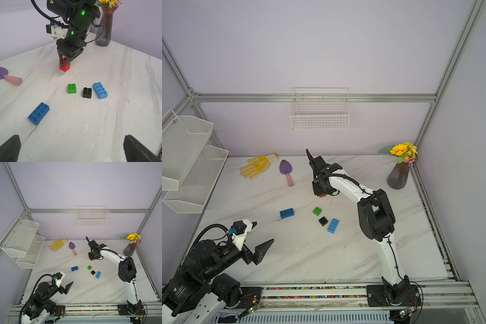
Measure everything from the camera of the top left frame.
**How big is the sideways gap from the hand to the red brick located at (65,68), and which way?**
left by 0.037 metres

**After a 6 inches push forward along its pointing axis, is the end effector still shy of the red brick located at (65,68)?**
yes

